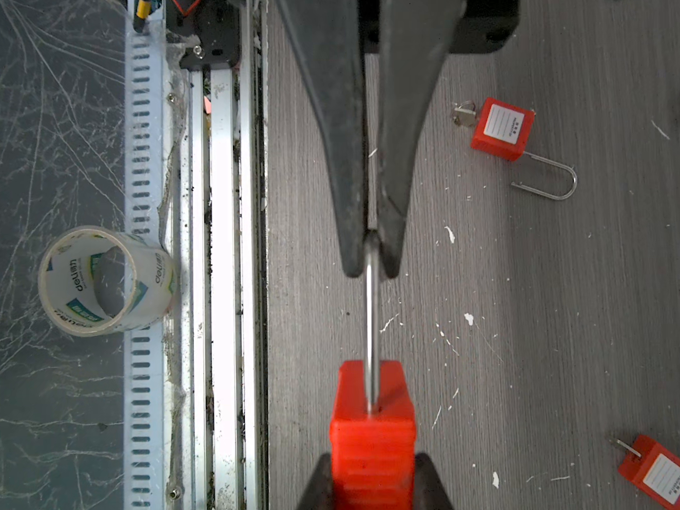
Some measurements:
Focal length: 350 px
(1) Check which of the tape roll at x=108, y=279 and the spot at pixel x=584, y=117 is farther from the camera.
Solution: The tape roll at x=108, y=279.
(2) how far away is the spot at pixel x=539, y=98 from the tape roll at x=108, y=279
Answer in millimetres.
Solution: 445 mm.
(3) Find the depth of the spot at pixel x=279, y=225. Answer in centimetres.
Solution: 34.6 cm.
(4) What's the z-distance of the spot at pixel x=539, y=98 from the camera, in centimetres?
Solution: 31.9 cm.
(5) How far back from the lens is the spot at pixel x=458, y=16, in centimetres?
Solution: 7.0 cm.
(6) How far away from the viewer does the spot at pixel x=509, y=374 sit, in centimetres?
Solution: 29.7 cm.
